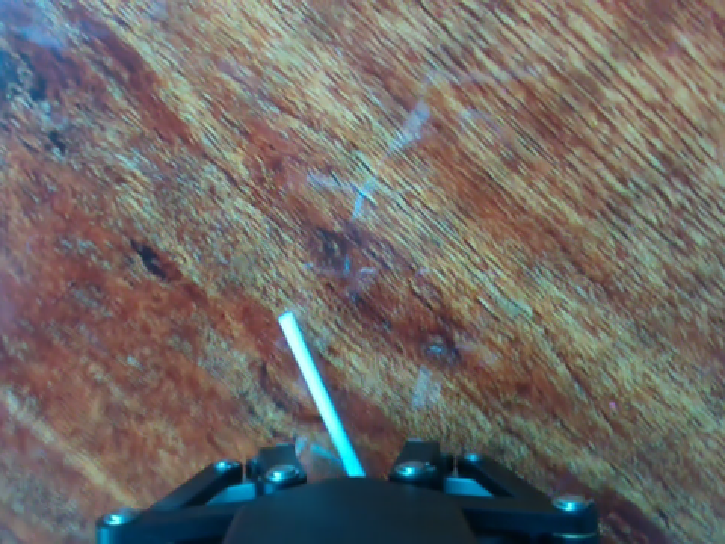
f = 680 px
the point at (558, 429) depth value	10 in
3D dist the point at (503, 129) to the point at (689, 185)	3 in
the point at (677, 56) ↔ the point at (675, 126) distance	1 in
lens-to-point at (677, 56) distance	9 in
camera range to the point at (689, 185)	9 in
